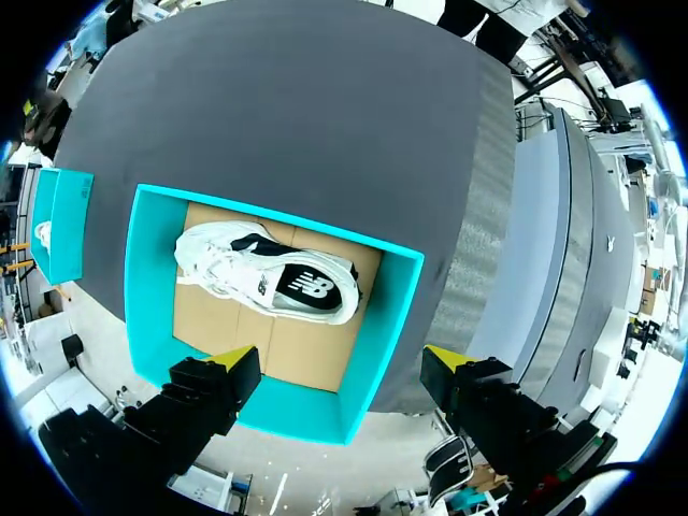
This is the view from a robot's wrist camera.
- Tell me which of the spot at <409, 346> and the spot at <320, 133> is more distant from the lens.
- the spot at <409, 346>
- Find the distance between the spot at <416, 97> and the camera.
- 0.338 m
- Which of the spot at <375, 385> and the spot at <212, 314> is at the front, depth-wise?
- the spot at <375, 385>
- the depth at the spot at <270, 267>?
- 0.253 m
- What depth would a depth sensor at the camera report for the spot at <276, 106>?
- 0.324 m
